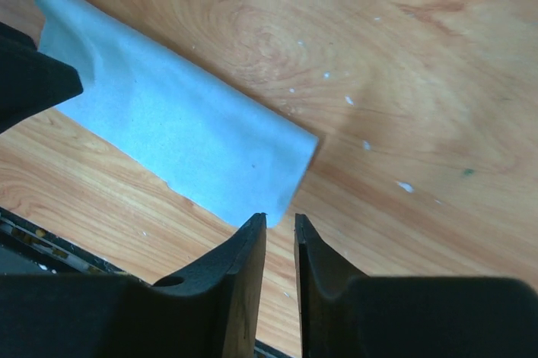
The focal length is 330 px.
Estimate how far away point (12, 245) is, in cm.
23.5
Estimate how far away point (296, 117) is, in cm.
14.6
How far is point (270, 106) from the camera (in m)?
0.147
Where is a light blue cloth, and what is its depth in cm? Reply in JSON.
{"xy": [229, 153], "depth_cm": 15.9}
